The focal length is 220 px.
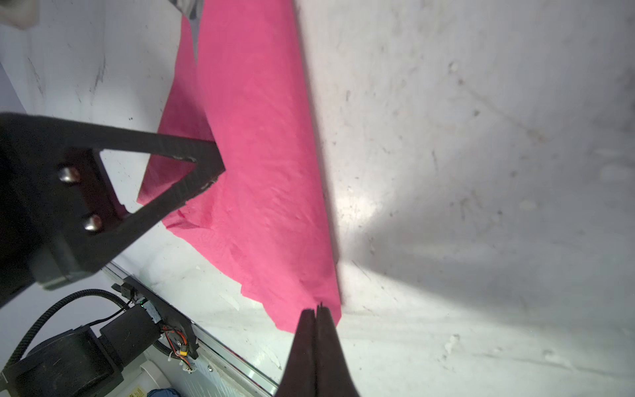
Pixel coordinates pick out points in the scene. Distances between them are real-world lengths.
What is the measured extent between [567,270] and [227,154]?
134mm

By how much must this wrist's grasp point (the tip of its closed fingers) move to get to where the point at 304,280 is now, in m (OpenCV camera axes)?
(-0.003, -0.009, 0.017)

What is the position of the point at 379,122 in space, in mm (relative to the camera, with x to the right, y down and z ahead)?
(24, -24, 83)

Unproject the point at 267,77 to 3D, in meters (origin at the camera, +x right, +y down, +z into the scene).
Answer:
(-0.018, -0.042, 0.086)

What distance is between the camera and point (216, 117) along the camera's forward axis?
10.5cm

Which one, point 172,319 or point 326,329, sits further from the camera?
point 172,319

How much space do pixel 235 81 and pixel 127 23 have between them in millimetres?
116

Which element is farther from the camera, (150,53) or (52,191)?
(150,53)

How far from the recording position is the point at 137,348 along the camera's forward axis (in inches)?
12.21

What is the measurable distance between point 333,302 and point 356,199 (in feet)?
0.18

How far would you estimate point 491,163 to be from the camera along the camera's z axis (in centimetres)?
6.9

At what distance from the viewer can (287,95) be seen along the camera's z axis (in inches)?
3.43

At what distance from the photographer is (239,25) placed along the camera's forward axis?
0.276ft

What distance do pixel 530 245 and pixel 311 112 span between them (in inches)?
3.50

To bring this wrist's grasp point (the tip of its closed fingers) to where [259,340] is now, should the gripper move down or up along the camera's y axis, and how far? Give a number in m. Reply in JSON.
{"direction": "down", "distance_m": 0.075}

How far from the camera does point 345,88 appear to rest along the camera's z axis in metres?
0.08

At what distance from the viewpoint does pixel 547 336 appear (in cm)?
7.8

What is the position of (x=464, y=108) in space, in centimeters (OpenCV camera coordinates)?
(4.6, -2.4, 6.8)

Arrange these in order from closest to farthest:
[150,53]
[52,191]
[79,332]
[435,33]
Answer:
[435,33]
[52,191]
[150,53]
[79,332]

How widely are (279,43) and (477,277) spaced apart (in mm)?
110

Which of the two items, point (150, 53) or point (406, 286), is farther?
point (150, 53)

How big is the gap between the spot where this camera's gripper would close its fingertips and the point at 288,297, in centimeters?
2.9

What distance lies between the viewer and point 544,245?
0.229 ft

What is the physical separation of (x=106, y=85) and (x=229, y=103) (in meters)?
0.17

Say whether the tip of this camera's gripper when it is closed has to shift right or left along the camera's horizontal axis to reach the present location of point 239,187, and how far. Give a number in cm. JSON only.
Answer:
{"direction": "left", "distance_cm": 3.6}

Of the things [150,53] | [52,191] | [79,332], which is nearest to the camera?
[52,191]

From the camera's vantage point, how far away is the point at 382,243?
0.327ft
